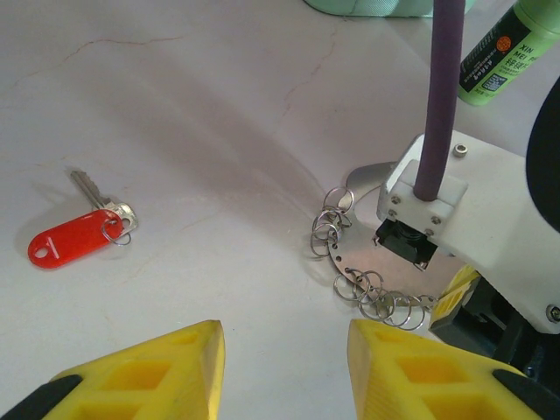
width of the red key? approx. 2 cm
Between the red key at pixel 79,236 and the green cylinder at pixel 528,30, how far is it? approx. 38 cm
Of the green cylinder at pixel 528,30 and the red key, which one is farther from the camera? the green cylinder
